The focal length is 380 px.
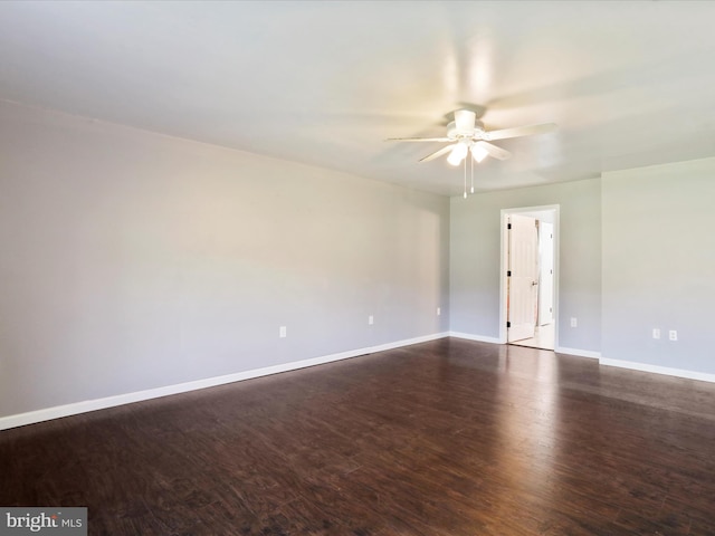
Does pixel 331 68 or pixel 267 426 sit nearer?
pixel 331 68

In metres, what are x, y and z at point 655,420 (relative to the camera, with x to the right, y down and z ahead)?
(2.40, 1.23, 3.09)

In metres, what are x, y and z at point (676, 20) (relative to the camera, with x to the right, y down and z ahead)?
(1.50, -1.17, 1.81)

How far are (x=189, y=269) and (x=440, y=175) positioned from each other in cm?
327

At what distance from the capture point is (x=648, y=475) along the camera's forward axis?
2.28 m

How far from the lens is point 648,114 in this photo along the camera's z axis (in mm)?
2947

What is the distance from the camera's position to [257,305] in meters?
4.22

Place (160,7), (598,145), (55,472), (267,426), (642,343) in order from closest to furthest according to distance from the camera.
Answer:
(160,7) < (55,472) < (267,426) < (598,145) < (642,343)

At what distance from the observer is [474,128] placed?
2920 millimetres

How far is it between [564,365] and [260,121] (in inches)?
176

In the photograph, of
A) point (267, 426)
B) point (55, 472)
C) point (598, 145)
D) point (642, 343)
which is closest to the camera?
point (55, 472)

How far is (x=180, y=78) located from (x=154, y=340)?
2279 millimetres

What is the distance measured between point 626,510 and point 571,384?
7.43 ft

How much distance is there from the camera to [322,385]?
396cm

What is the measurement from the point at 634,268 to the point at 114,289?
5607 millimetres

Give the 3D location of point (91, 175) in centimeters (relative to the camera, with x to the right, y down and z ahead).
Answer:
(-222, -77, 320)

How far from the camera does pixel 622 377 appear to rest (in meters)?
4.27

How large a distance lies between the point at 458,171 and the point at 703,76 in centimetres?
260

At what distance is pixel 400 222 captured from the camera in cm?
586

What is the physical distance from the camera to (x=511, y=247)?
6.18m

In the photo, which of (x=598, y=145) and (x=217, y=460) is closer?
(x=217, y=460)

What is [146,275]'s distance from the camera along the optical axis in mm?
3486

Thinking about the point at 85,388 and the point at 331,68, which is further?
the point at 85,388
